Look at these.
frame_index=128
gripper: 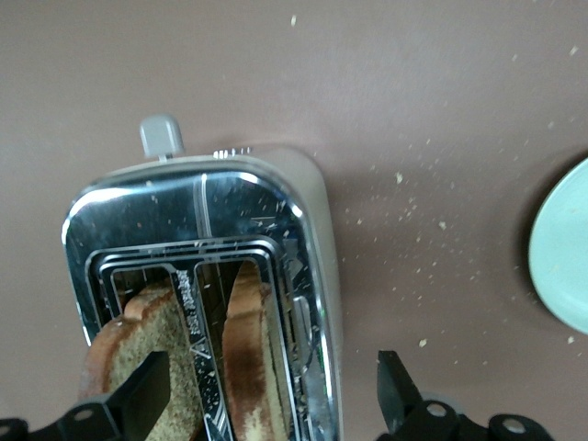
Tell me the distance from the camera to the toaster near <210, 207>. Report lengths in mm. roughly 188 millimeters
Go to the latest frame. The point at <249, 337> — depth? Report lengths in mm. roughly 182 millimeters
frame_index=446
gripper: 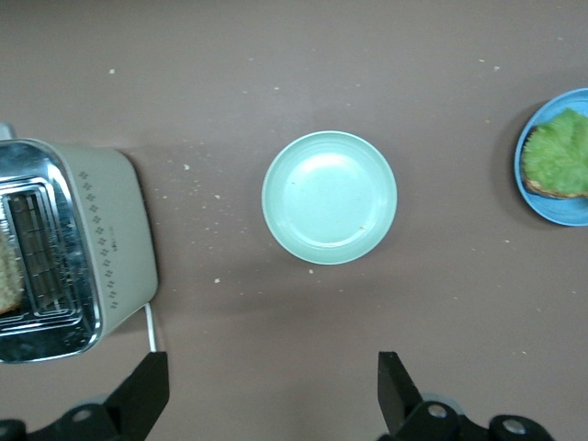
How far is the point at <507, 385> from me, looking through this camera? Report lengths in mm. roughly 591 millimeters
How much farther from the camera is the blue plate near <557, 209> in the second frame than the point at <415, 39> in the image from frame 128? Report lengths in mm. 217 millimeters
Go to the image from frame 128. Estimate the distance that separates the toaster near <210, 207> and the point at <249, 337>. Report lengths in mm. roughly 70 millimeters
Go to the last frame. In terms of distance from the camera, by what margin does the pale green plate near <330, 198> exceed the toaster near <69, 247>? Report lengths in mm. roughly 164 millimeters
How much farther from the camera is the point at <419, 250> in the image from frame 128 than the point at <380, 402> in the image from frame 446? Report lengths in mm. 227 millimeters
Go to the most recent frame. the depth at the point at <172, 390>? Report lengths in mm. roughly 601 millimeters
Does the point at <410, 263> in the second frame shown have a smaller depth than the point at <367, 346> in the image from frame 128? no
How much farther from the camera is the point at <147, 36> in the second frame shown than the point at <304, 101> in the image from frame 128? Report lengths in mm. 177 millimeters
